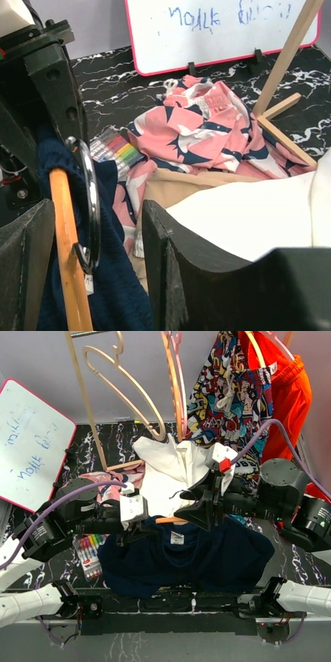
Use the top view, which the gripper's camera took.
Tell me which of the point at (236,236) and the orange bar at (63,230) sits nearer to the lens.
a. the point at (236,236)
b. the orange bar at (63,230)
-> b
The point at (52,205) — depth?
a. 31 mm
b. 15 mm
c. 131 mm
d. 64 mm
-> c
In this picture, how far from the camera is the point at (139,237)?
a. 486 mm
b. 1012 mm
-> a
